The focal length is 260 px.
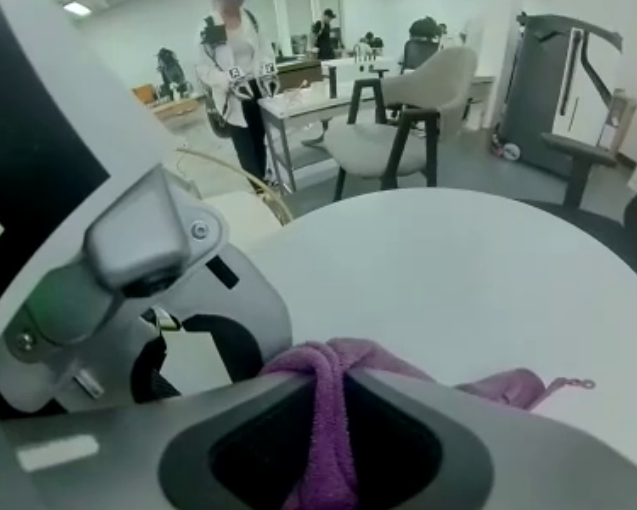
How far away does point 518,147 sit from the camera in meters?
1.49

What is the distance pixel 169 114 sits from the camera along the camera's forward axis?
12.353 ft

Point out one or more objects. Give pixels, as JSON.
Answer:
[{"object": "purple cloth", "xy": [328, 502]}]

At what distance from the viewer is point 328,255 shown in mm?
274

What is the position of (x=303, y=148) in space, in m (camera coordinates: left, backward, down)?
(0.105, -1.605, -0.694)

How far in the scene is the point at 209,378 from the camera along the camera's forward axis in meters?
0.20

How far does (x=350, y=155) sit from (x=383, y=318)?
0.76m

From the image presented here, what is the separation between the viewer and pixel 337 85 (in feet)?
4.17

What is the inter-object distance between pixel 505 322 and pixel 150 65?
19.933 ft

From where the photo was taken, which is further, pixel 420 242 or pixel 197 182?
pixel 197 182

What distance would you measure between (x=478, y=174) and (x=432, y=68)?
1.00 meters

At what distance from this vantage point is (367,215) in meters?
0.31

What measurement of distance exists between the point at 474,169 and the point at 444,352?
1.86 meters

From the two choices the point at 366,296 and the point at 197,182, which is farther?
the point at 197,182

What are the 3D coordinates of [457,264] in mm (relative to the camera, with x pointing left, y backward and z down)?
(-142, -241, 10)

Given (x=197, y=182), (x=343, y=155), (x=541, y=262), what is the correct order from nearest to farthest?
(x=541, y=262) < (x=343, y=155) < (x=197, y=182)

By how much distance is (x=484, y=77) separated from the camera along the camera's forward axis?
1651 mm

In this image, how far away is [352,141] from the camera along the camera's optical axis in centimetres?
94.0
